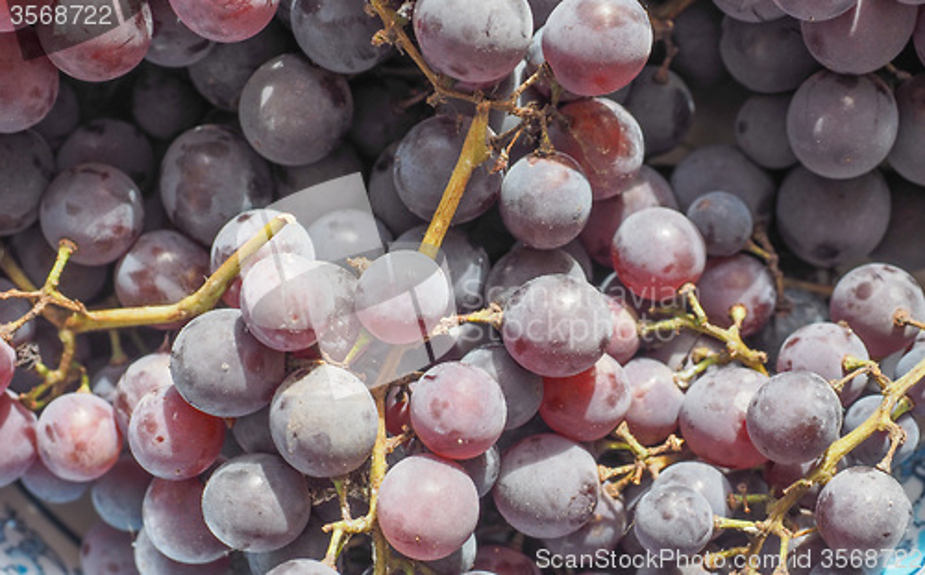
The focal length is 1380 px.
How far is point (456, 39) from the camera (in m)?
0.205
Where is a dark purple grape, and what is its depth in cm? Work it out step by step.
Pixel: (211, 180)
Edges: (171, 219), (248, 146)
Size in the image = sqrt((248 - 171)^2 + (219 - 146)^2) = 106 px
Real size ≈ 1.8 cm
Distance = focal length * real size / size in the image = 1380 * 1.8 / 106 = 23.4 cm
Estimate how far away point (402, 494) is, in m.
0.205
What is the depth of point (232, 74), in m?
0.238
